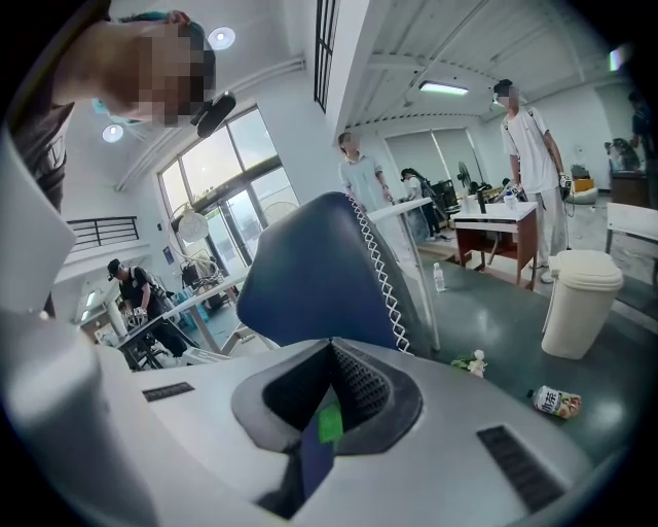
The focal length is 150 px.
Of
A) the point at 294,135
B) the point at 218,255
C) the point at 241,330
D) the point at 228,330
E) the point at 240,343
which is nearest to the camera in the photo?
the point at 241,330

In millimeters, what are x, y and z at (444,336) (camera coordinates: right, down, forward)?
(636, 407, 715)

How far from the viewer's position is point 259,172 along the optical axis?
315.7 cm

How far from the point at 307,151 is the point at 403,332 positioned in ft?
12.559

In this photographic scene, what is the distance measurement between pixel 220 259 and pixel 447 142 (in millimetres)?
7012

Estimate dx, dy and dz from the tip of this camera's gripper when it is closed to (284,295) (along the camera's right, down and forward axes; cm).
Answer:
(-8.1, 0.8, 17.8)

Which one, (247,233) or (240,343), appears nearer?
(240,343)

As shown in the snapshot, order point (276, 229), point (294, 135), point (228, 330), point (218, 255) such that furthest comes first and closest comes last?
point (218, 255), point (294, 135), point (228, 330), point (276, 229)

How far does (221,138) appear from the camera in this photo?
284.5 centimetres

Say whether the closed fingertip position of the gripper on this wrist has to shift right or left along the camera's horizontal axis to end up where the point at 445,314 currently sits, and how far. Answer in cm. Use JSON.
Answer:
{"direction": "right", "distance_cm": 74.0}

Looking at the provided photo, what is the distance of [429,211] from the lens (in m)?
2.873

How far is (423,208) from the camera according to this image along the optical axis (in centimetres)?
285.4

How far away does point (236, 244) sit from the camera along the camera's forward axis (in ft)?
11.341

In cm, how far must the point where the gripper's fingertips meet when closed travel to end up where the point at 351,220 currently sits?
13.0

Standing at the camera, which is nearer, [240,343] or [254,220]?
[240,343]

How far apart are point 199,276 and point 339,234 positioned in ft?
13.505

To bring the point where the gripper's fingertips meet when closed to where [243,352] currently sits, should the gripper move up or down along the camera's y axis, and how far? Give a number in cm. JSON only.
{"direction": "down", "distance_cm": 86.6}

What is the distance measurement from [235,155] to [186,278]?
10.417 ft

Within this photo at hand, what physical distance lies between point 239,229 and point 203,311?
209.7 cm

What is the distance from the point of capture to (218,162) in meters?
2.976

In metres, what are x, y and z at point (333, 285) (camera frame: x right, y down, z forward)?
(0.003, 0.028, 0.193)

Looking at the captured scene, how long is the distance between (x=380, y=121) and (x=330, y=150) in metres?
1.471

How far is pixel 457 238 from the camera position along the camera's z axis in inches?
45.32

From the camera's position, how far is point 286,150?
9.683 ft

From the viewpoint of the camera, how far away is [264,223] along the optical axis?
344.3cm

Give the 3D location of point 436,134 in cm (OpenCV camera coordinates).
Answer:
(296.3, -362.3, 313.7)
